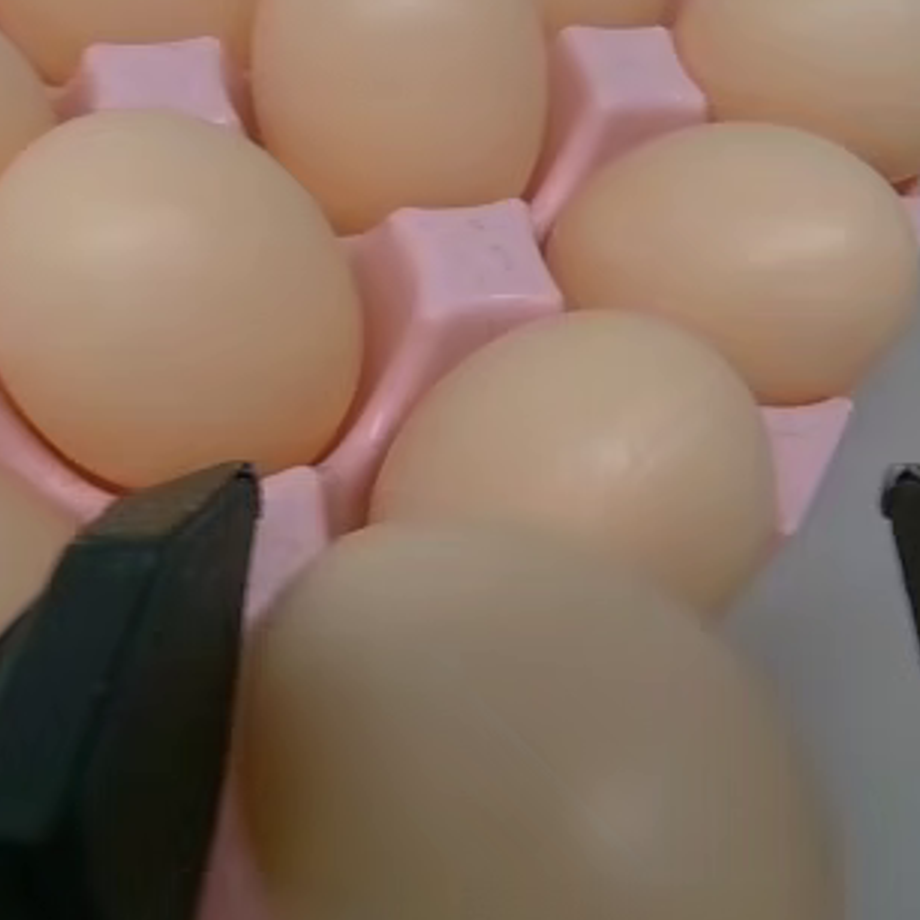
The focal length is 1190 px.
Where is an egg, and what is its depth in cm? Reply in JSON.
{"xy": [536, 813], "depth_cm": 7.8}
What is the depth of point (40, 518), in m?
0.109
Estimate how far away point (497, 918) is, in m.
0.077
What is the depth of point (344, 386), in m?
0.130
